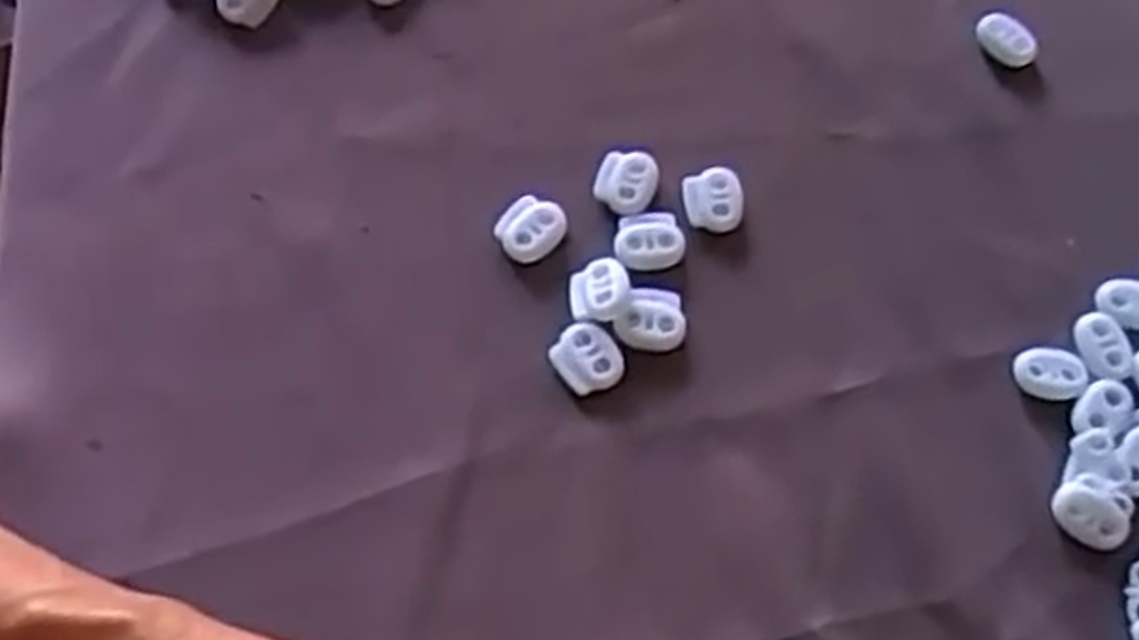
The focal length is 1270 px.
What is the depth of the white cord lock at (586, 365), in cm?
38.9
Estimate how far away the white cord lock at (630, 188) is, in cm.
42.0
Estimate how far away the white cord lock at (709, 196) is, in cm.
41.9
